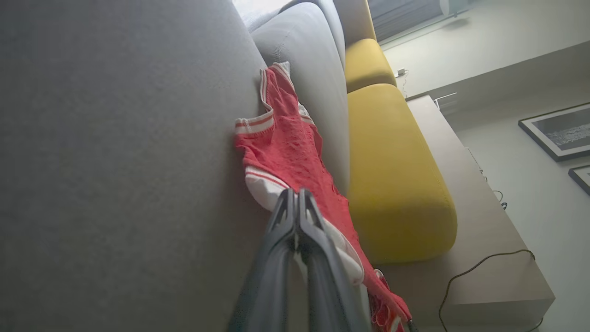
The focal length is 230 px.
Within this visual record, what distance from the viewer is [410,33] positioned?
286.9cm

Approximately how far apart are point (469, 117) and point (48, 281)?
222.7cm

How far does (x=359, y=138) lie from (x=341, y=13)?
195.2cm

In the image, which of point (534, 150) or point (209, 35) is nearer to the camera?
point (209, 35)

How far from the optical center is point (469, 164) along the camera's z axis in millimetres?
1107

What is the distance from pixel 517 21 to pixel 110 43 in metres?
3.112

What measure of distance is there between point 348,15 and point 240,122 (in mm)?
2738

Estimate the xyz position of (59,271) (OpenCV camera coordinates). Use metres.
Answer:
(-0.105, 0.042, 0.094)

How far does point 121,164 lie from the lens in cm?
12.5

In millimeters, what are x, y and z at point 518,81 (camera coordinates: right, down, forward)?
(1656, -701, 1583)

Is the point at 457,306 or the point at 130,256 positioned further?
the point at 457,306

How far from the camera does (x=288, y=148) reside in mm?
256

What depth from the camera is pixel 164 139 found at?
0.153 m

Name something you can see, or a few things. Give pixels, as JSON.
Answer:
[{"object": "cable", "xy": [484, 259]}]

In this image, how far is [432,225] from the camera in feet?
2.473

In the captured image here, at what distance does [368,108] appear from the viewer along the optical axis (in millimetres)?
1316

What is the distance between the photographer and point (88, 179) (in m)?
0.110

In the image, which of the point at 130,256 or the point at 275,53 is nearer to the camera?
the point at 130,256
